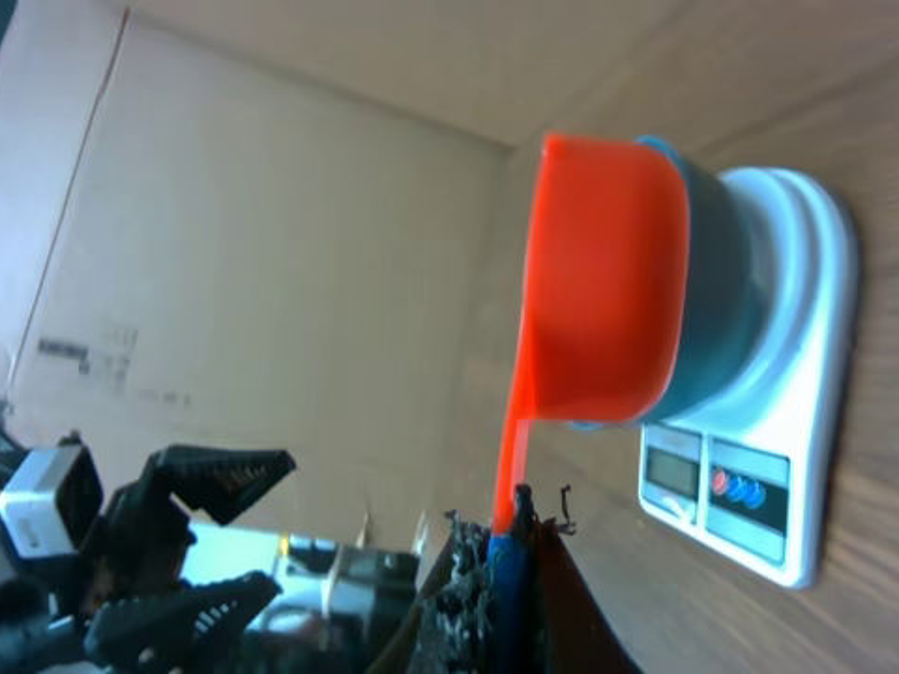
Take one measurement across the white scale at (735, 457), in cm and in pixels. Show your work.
Actual span: about 21.4 cm
Opposite edges: (720, 553), (782, 168)
Span in pixels = sqrt((782 - 720)^2 + (553 - 168)^2) = 390 px
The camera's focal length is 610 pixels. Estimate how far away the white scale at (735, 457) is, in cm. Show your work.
Depth = focal length * actual span / span in pixels = 610 * 21.4 / 390 = 33.5 cm
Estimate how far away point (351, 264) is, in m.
1.062
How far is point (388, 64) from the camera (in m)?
0.883
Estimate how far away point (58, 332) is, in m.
0.948
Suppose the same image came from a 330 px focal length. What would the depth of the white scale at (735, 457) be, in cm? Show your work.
Depth = focal length * actual span / span in pixels = 330 * 21.4 / 390 = 18.1 cm
